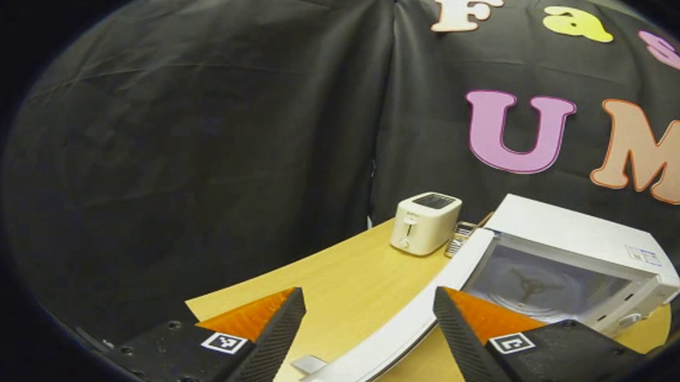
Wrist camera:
the spot at (346, 137) depth beyond the white toaster near (425, 223) - 9 inches
the spot at (558, 179) depth beyond the white microwave oven near (571, 255) - 10 inches
the spot at (457, 163) depth beyond the spot at (565, 194) - 10 inches
the spot at (202, 284) depth beyond the spot at (160, 203) - 4 inches
the spot at (347, 258) distance from lens - 24 inches
Distance (the white toaster near (425, 223), the white microwave oven near (571, 255)) - 15 inches
